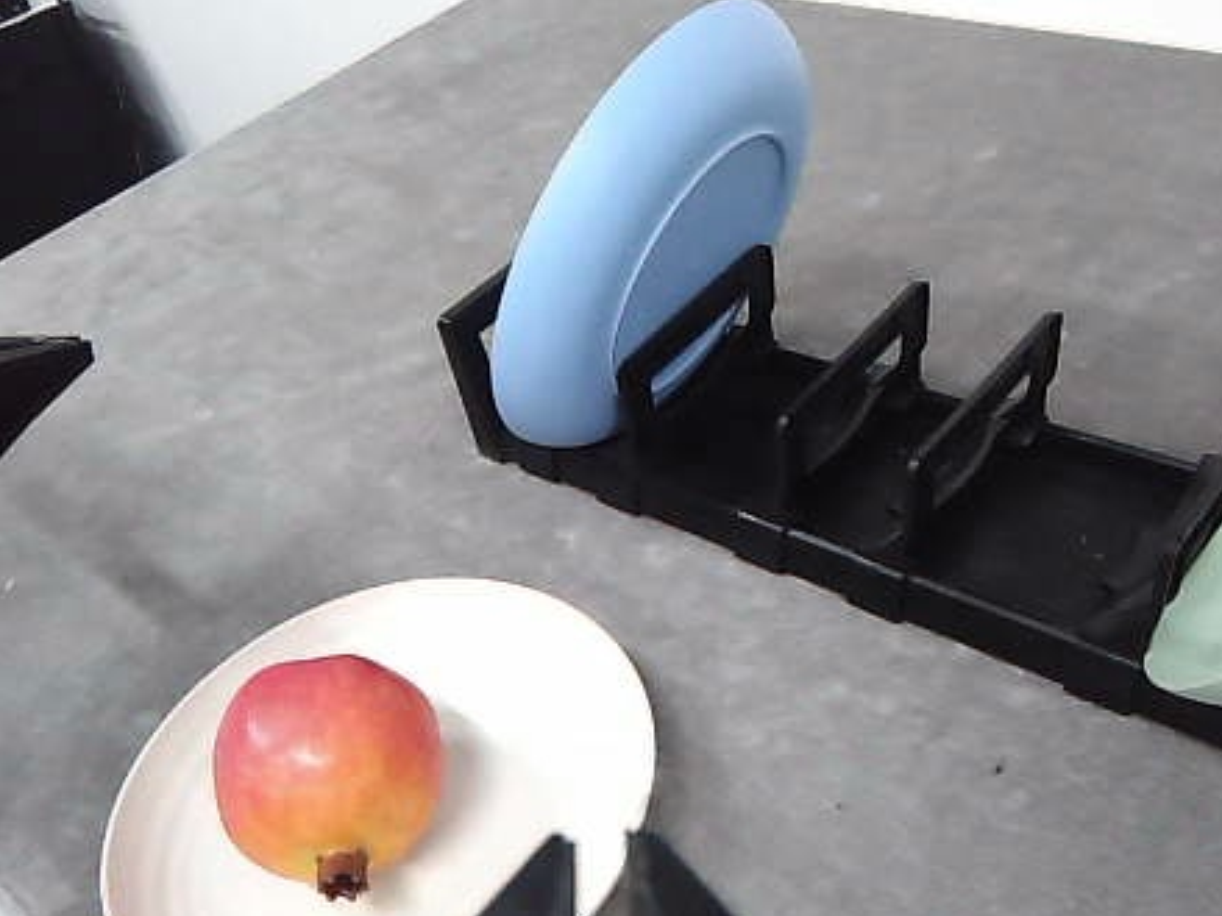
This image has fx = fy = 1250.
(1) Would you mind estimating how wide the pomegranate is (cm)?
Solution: about 7.8 centimetres
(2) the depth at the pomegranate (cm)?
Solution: about 41.2 centimetres
